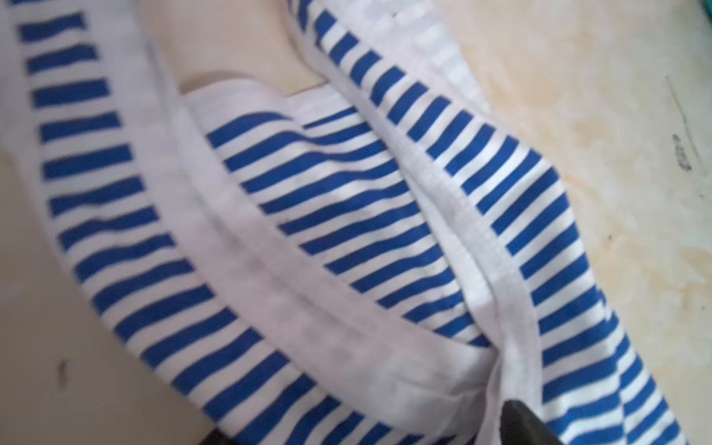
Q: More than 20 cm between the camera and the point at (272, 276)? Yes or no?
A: no
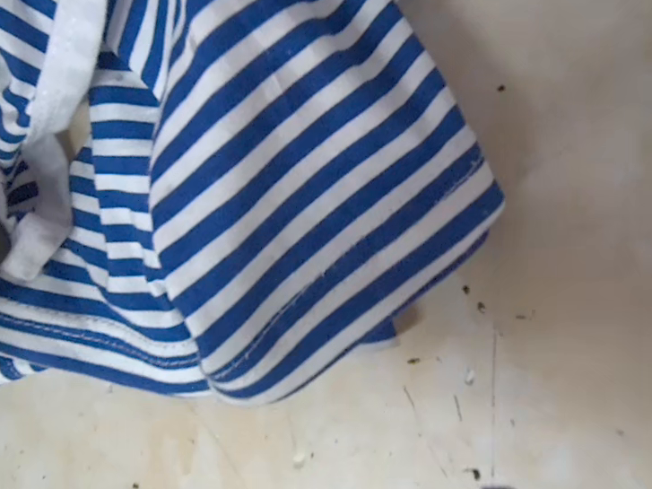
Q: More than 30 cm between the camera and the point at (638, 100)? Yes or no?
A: no
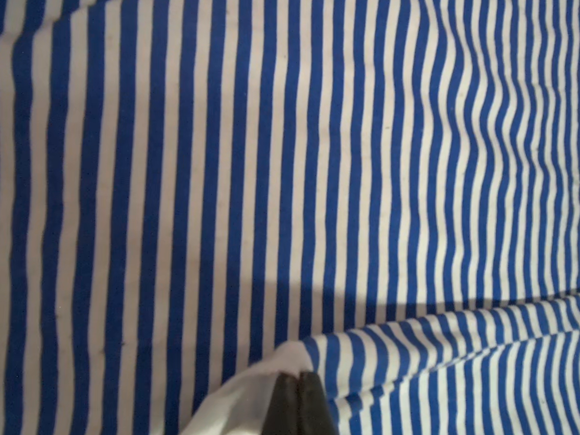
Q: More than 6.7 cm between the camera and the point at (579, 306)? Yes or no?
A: yes
